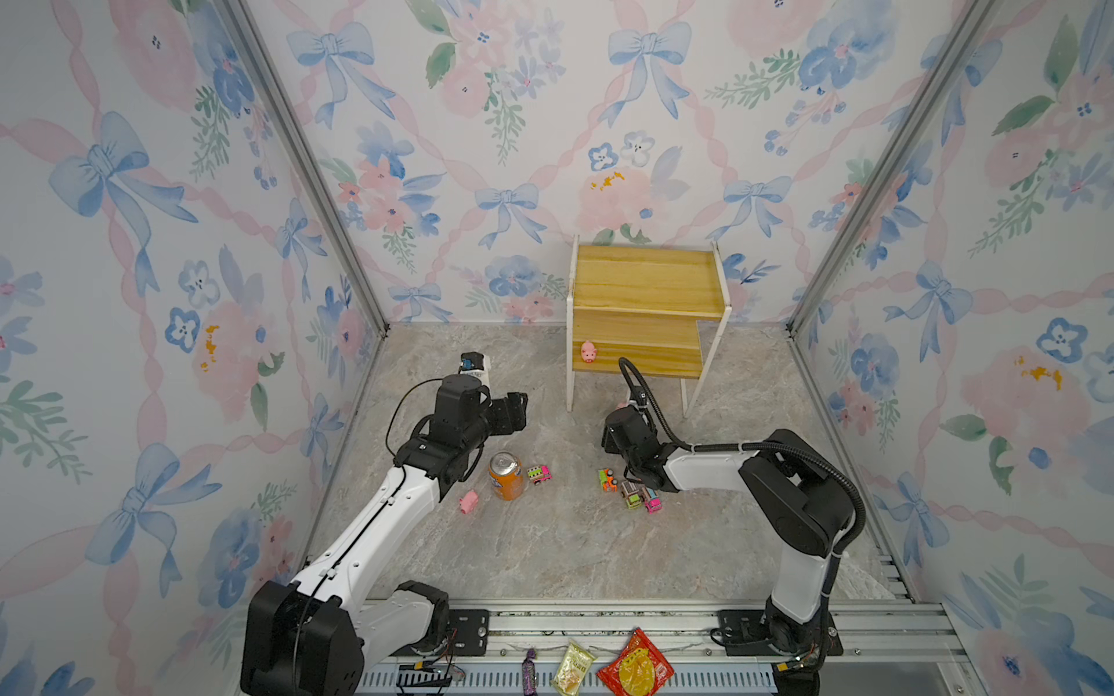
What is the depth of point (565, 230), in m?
1.050
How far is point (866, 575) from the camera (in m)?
0.823
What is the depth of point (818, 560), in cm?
53.1
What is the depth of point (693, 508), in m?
0.908
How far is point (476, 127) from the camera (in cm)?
85.9
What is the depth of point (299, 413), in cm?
91.0
